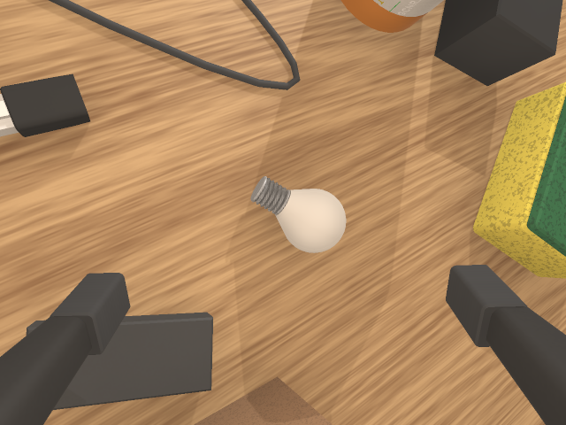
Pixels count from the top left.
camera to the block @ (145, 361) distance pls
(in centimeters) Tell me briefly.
Roughly 13.2 centimeters from the viewpoint.
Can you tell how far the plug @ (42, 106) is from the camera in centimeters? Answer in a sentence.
I'd say 12.9 centimeters.
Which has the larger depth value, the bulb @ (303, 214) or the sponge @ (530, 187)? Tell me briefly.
Farther: the sponge
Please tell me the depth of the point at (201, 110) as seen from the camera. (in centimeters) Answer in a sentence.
The point at (201, 110) sits about 16.2 centimeters away.
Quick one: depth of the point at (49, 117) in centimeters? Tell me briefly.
13.0 centimeters.
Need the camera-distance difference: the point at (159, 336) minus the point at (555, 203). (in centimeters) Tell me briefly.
Approximately -4.7 centimeters.
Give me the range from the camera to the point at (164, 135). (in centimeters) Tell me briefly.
15.5 centimeters, roughly.
